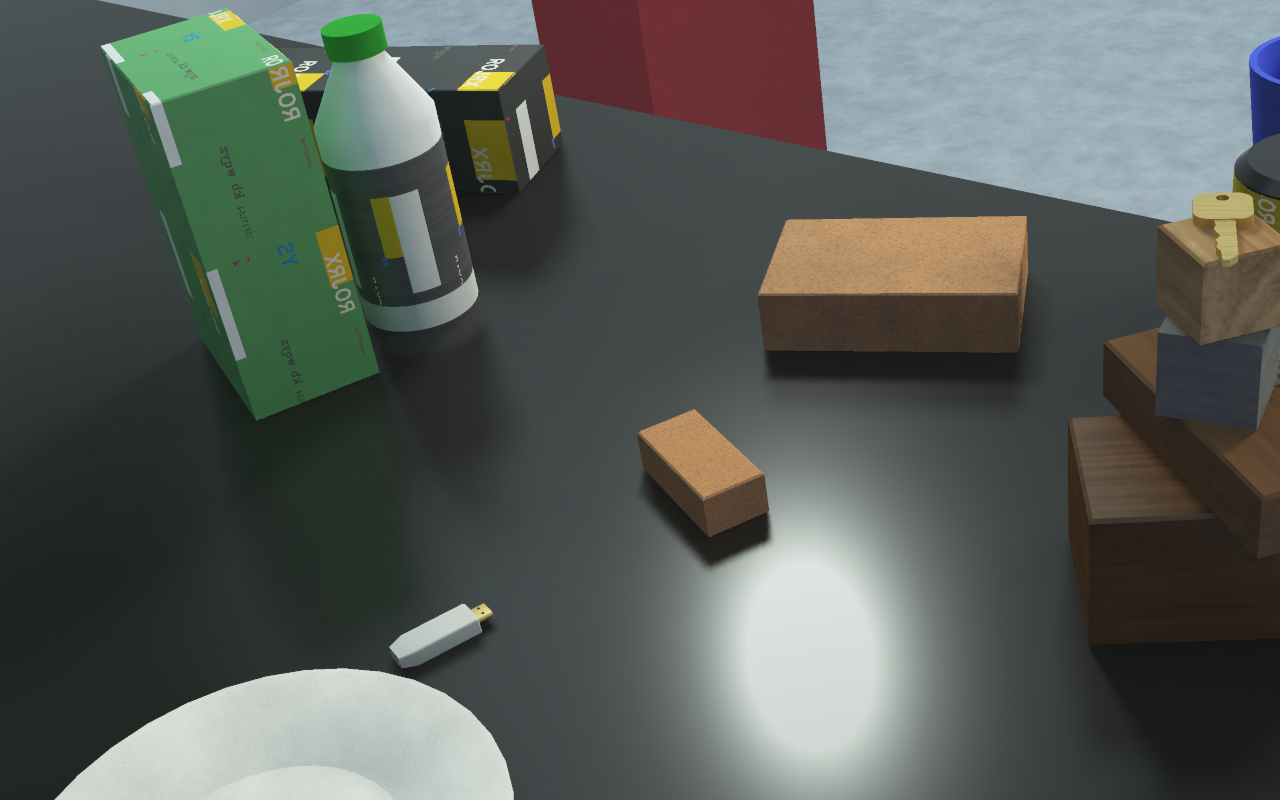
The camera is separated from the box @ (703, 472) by 0.64 metres.
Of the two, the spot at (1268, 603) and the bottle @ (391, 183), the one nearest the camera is the spot at (1268, 603).
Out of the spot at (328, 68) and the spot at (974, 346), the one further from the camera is the spot at (328, 68).
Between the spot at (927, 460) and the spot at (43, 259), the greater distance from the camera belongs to the spot at (43, 259).
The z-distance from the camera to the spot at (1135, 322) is 0.72 metres.
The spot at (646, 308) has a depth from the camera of 0.80 metres.
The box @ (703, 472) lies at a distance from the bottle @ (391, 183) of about 0.24 metres.
